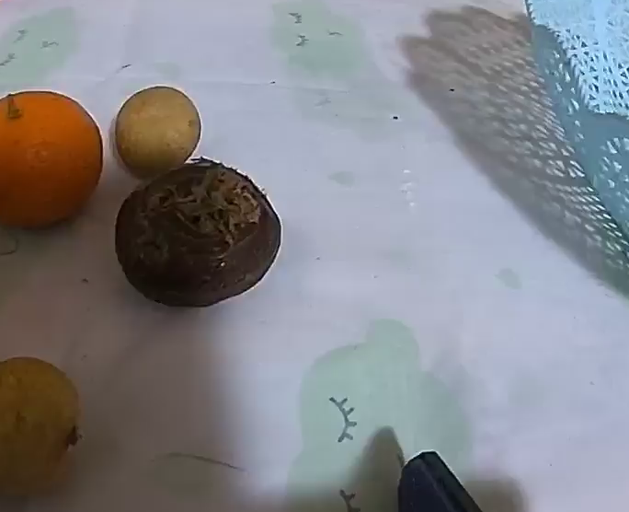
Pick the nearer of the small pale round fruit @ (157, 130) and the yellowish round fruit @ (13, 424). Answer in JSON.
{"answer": "yellowish round fruit"}

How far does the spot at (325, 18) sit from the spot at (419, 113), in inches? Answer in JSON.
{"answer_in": 3.0}

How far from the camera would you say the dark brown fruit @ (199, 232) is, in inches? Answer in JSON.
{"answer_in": 4.9}

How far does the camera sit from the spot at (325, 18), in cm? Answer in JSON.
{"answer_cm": 25.1}

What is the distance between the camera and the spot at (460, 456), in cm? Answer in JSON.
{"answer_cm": 12.3}

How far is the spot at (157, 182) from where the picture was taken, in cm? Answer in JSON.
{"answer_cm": 13.2}

